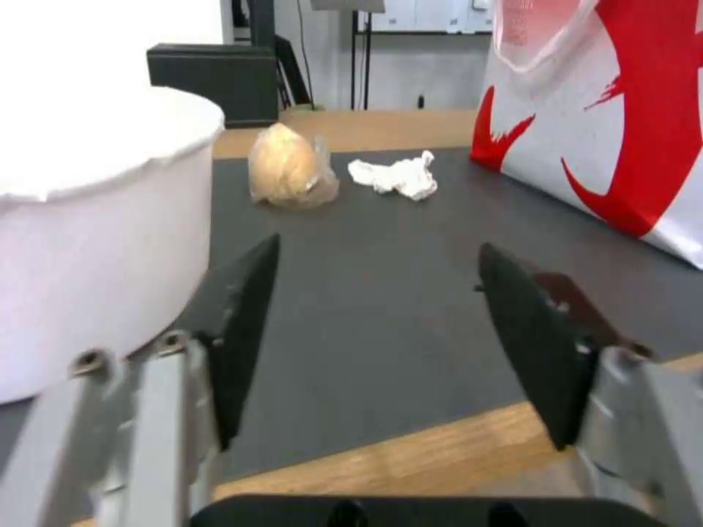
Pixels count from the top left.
**Question:** Estimate the camera's range to the balled plastic wrap at column 288, row 171.
1) 37 cm 2) 23 cm
**Answer:** 1

**Question:** Estimate the actual length of the balled plastic wrap at column 288, row 171.
1) 9 cm 2) 2 cm 3) 4 cm
**Answer:** 1

**Question:** How far away from the viewer does the crumpled tissue at column 395, row 176 sit?
1) 67 cm 2) 42 cm 3) 26 cm 4) 108 cm
**Answer:** 2

